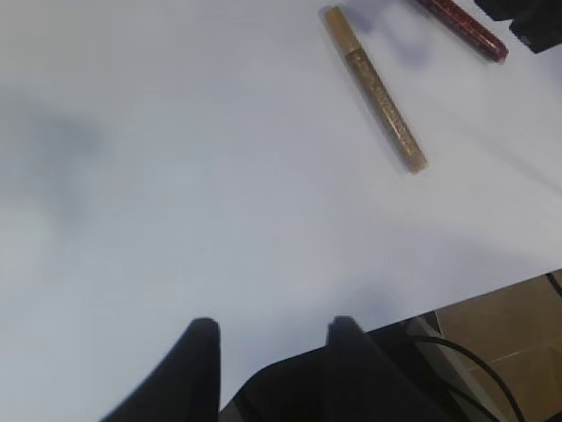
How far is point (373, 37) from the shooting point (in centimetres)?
39.4

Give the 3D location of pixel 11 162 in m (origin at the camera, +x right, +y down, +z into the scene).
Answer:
(-0.172, -0.031, 0.344)

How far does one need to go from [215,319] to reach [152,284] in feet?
0.163

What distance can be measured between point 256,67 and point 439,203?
0.547ft

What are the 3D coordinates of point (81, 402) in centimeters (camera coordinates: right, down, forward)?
(-13.1, 12.6, 35.6)

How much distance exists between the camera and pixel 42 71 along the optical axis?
347mm

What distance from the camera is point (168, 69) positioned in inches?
14.32

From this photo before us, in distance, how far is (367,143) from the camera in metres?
0.394

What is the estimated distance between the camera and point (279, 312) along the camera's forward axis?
0.383 meters

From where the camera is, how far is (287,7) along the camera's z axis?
0.380 metres

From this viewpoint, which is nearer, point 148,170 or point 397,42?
point 148,170

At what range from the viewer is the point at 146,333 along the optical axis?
364 mm

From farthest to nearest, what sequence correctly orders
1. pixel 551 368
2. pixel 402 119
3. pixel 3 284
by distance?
pixel 551 368, pixel 402 119, pixel 3 284

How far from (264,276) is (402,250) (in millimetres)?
104

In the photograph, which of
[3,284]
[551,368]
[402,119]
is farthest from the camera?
[551,368]

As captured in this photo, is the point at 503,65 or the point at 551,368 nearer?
the point at 503,65

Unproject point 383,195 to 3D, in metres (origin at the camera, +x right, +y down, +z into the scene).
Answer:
(0.074, -0.011, 0.398)

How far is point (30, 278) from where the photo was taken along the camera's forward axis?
34.8 centimetres

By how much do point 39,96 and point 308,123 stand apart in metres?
0.179

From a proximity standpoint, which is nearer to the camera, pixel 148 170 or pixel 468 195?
pixel 148 170

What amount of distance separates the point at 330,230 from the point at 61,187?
184mm

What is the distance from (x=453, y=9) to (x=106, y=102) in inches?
9.86

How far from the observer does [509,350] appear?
1199 mm
